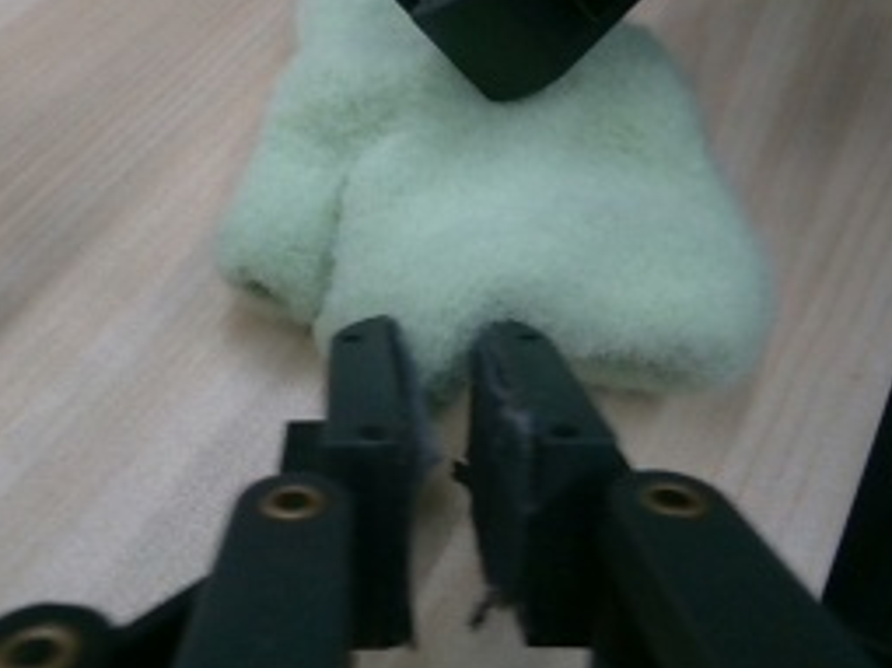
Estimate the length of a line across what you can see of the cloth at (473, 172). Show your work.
Actual size ≈ 8.0 cm
Edges: (282, 88), (771, 304)
Apparent size = √((771 - 282)² + (304 - 88)²) = 535 px
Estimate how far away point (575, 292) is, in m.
0.10
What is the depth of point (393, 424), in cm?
7.4
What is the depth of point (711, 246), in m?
0.10
